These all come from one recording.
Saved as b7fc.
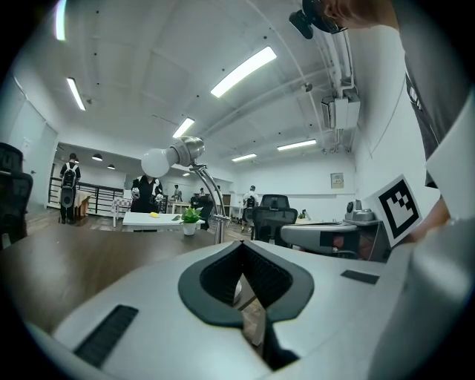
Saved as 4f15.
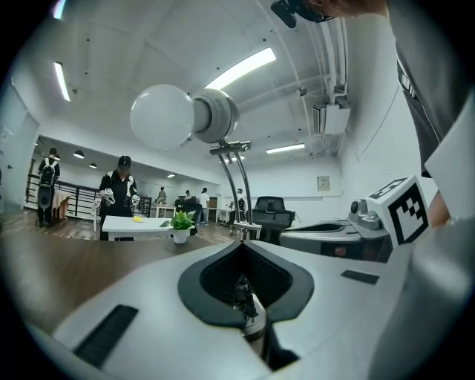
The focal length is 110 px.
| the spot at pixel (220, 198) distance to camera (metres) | 5.2 |
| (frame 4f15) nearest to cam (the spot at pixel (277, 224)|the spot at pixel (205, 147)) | spot at pixel (277, 224) |
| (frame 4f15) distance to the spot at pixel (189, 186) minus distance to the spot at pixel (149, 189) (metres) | 1.2 |
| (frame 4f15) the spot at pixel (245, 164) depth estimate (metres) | 5.2 |
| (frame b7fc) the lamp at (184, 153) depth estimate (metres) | 0.2 |
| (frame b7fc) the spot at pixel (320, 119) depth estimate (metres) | 2.3 |
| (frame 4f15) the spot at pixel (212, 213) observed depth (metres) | 5.2 |
